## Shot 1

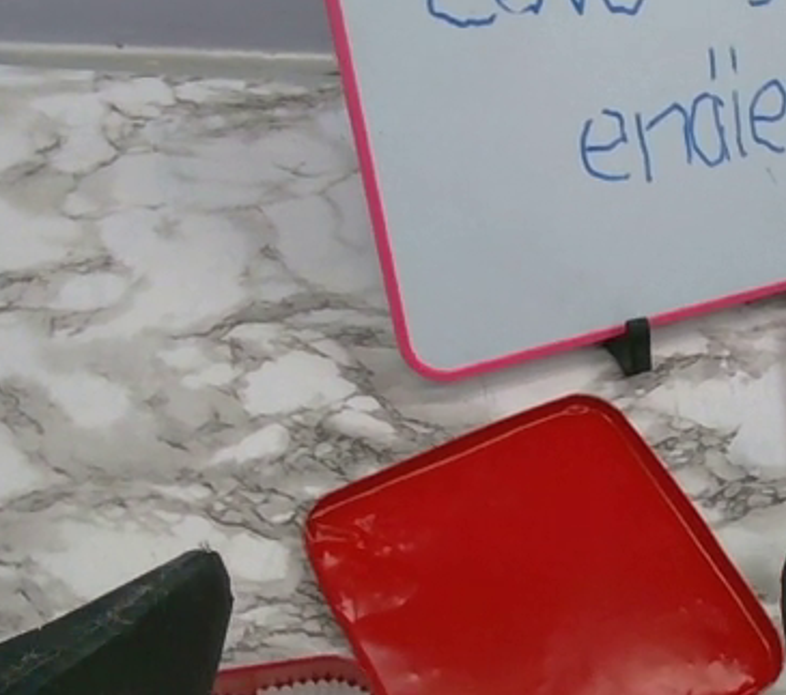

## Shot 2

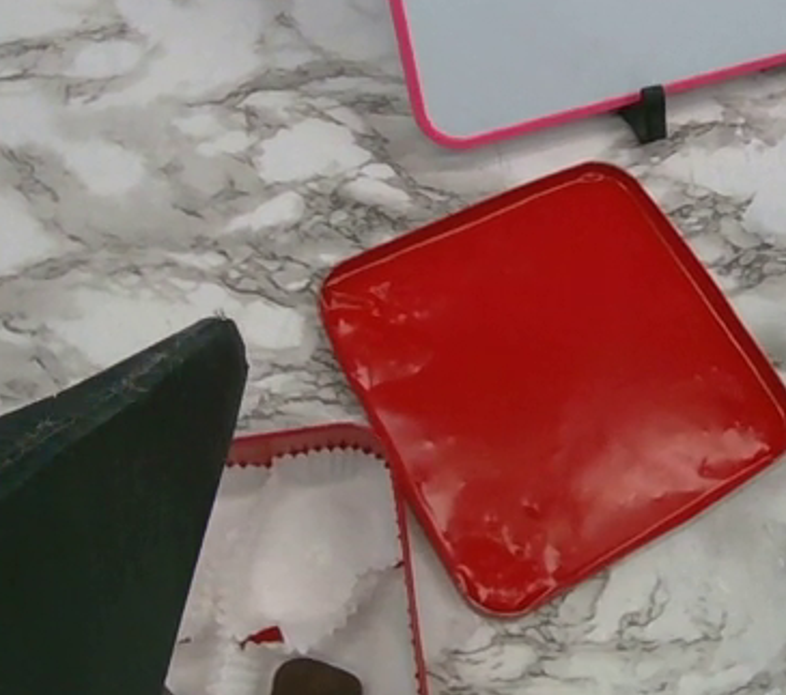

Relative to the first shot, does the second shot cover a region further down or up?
down
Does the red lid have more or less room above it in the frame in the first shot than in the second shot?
more
